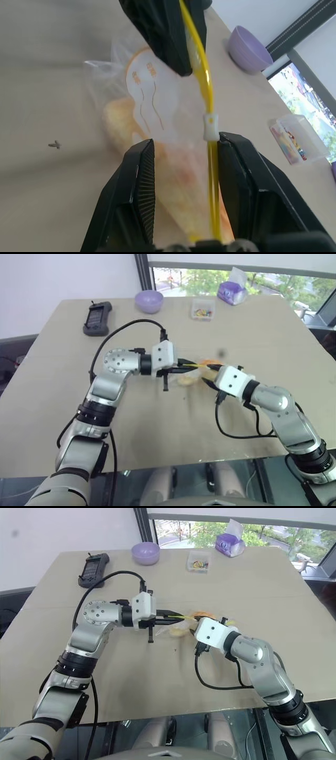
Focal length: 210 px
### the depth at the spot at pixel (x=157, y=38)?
about 10.2 centimetres

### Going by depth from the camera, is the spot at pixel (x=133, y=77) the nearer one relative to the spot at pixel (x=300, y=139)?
yep

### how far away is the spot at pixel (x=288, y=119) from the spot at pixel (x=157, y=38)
about 40.5 centimetres

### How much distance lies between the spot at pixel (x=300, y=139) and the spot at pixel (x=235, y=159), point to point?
about 43.5 centimetres

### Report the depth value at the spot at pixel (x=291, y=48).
about 71.8 centimetres

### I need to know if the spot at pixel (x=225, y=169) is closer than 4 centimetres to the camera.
nope

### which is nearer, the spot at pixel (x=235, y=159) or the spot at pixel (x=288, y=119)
the spot at pixel (x=235, y=159)

